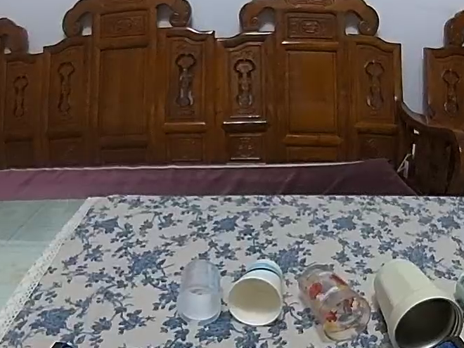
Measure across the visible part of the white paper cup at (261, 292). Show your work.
Real size ≈ 7.1 cm
Opposite edges: (227, 292), (282, 292)
Apparent size = 282 − 227 = 55 px
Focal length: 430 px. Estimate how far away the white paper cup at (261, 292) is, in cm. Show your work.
Distance from the camera = focal length × real size ÷ apparent size = 430 × 7.1 ÷ 55 = 55.5 cm
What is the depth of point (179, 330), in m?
0.544
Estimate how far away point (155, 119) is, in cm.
155.8
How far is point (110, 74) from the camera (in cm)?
152.2
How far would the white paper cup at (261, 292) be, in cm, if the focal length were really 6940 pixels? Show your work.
Distance from the camera = focal length × real size ÷ apparent size = 6940 × 7.1 ÷ 55 = 895.9 cm
